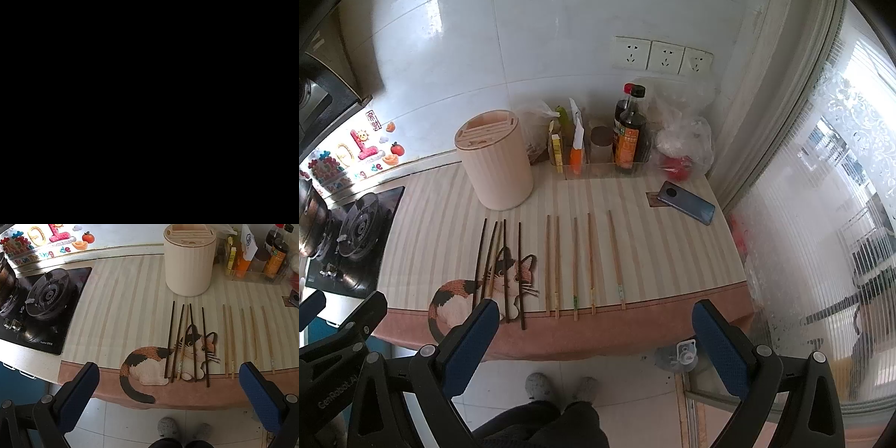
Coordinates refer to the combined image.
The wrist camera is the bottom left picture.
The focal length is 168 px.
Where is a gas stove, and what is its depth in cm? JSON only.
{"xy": [41, 303], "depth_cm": 52.1}
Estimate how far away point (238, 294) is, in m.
0.53
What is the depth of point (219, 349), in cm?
44.1
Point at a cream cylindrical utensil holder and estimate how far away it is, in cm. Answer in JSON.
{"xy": [189, 262], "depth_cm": 40.6}
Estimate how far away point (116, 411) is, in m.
1.00
